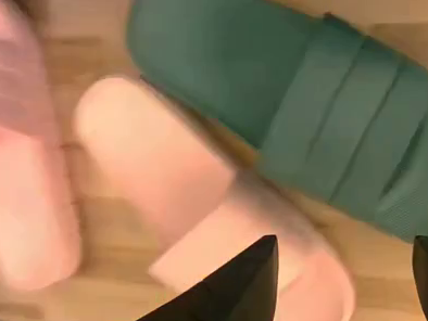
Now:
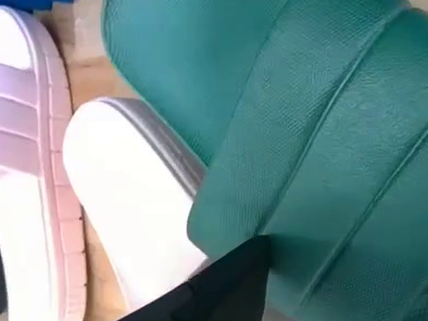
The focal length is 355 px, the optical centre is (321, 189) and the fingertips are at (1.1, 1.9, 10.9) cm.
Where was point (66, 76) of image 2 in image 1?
[40, 49]
